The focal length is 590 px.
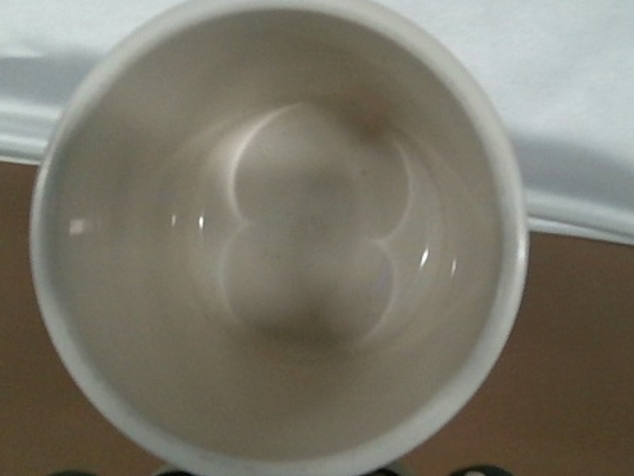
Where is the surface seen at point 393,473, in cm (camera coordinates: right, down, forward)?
(1.5, 4.7, 11.9)

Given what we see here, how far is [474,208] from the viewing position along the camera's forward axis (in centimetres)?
14.2

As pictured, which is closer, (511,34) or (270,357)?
(270,357)

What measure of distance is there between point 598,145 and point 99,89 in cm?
25.6

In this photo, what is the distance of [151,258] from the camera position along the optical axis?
15.9 cm

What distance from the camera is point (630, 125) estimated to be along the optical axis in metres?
0.29

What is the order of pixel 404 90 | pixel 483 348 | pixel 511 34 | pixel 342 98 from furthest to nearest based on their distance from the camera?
1. pixel 511 34
2. pixel 342 98
3. pixel 404 90
4. pixel 483 348

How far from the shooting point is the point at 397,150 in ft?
0.58

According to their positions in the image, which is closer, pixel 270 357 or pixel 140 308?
pixel 140 308

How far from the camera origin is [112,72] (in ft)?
0.39

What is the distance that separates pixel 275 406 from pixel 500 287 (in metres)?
0.07

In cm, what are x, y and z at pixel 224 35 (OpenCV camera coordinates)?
(-2.0, -4.4, 12.7)

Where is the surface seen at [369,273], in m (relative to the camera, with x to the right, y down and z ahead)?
(0.017, 0.011, 0.187)

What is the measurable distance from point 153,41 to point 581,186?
243 mm

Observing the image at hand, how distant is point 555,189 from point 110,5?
250mm

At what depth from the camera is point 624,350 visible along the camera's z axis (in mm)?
312

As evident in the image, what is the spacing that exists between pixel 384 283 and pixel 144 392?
0.283 ft

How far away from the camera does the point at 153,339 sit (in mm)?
147

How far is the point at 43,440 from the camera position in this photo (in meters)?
0.34

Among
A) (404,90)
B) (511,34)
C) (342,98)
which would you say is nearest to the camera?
(404,90)

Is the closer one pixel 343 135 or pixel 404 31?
pixel 404 31

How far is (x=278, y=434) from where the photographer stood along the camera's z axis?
0.13 m

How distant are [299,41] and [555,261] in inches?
8.86
